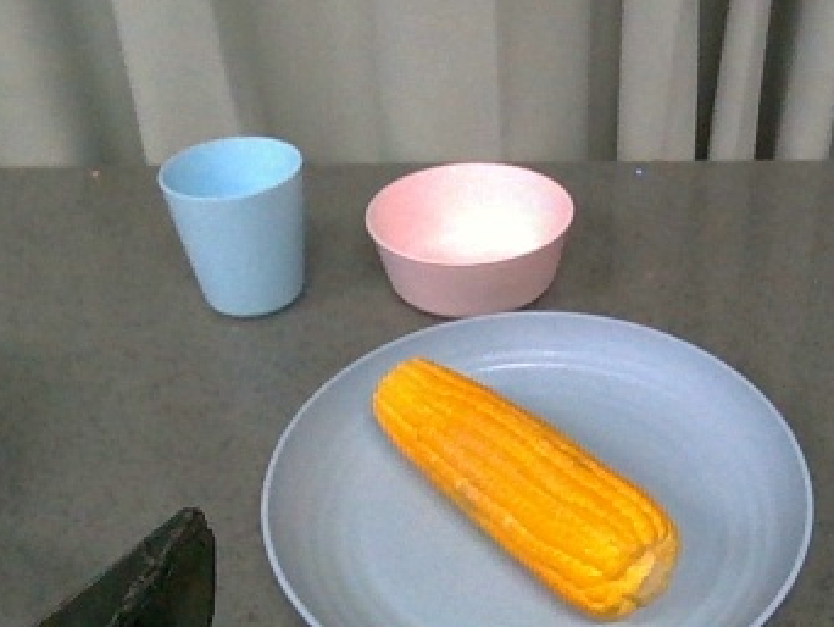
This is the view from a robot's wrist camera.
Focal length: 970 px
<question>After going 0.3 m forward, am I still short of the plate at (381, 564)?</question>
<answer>no</answer>
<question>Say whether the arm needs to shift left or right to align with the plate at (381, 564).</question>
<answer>left</answer>
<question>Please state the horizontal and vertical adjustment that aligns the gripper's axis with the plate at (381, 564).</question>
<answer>0.069 m to the left; 0.209 m down</answer>
